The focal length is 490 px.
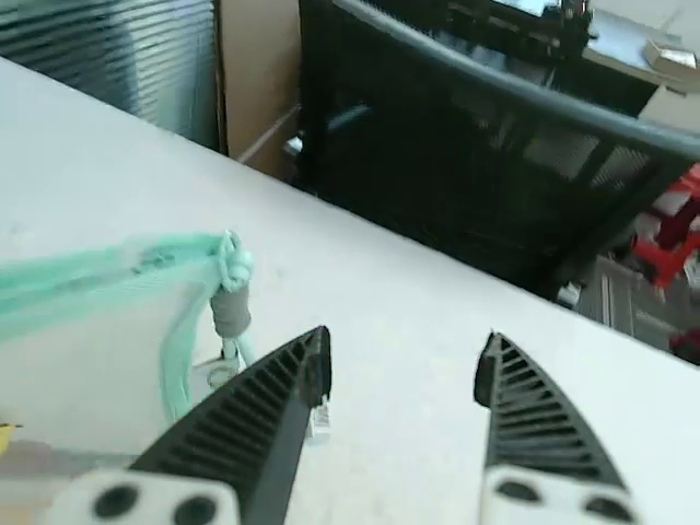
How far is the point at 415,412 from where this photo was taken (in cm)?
37.6

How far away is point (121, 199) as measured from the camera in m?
0.462

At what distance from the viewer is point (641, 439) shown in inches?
16.07

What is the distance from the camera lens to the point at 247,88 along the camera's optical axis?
1.185m

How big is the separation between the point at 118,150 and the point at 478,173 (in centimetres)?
39.4

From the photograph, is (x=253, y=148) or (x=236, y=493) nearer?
(x=236, y=493)

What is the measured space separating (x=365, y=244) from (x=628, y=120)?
0.867 feet

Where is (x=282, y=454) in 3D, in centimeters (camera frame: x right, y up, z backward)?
(-1.6, -3.9, -10.0)

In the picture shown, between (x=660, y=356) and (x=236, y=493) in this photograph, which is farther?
(x=660, y=356)

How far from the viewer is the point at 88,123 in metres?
0.530

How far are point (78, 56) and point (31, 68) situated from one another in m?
0.095

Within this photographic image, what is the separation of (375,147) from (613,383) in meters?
0.374

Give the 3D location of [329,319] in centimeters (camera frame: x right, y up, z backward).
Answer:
(-2.6, -4.9, -41.9)

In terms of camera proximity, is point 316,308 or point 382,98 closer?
point 316,308

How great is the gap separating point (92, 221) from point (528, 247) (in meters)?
0.507

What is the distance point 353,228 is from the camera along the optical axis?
51.2cm

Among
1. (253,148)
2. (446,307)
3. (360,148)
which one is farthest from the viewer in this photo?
(253,148)

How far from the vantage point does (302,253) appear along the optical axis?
468 mm

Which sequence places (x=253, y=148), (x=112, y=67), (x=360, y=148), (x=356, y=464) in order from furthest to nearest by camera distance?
(x=253, y=148), (x=112, y=67), (x=360, y=148), (x=356, y=464)

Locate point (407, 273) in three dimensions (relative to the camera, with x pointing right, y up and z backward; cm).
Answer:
(4.6, -1.1, -48.3)

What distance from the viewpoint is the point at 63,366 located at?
13.31 inches

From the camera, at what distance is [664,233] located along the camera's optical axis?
1.760m

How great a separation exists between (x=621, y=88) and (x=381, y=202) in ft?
3.570
